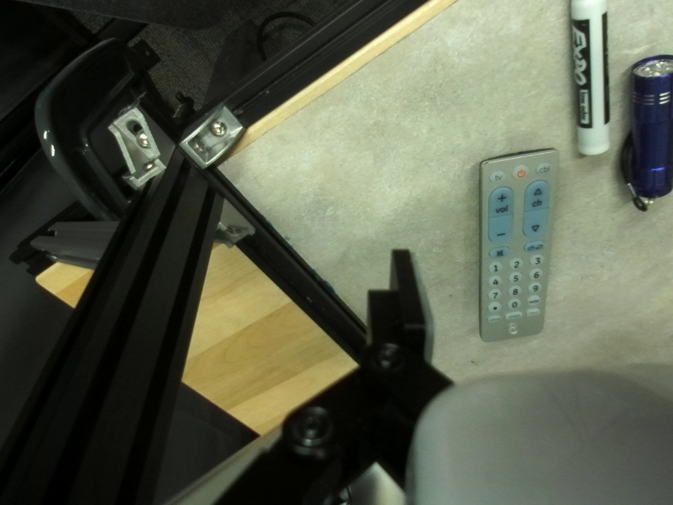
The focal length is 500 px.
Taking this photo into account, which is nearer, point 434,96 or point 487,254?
point 434,96

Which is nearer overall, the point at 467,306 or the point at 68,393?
the point at 68,393

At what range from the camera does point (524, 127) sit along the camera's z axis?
30.7 cm

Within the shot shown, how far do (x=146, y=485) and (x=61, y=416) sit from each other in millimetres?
33

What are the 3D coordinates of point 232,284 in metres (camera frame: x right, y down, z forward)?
(-0.075, 0.023, 0.365)

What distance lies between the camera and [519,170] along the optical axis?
303 mm

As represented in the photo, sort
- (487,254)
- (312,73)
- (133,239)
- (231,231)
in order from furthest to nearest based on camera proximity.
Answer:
(487,254)
(231,231)
(312,73)
(133,239)

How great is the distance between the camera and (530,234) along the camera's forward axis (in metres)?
0.328

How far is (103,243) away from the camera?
299mm

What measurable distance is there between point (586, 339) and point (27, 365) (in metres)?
0.597

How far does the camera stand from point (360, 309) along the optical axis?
0.389 metres

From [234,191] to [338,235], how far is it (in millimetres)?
76

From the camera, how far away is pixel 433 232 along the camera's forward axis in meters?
0.349

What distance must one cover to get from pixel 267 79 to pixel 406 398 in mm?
234

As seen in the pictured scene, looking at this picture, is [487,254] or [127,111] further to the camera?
[487,254]

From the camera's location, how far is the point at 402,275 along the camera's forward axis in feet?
0.427

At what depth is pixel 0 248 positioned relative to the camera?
692 millimetres

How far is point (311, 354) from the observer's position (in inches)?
16.34

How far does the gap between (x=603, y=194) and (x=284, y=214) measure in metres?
0.220

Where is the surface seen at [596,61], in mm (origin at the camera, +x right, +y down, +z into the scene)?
(142, -104, 269)

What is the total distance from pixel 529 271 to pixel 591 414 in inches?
11.38

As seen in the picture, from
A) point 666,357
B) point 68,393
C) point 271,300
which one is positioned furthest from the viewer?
point 666,357

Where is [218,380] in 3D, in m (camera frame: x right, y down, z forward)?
(-0.100, 0.109, 0.426)
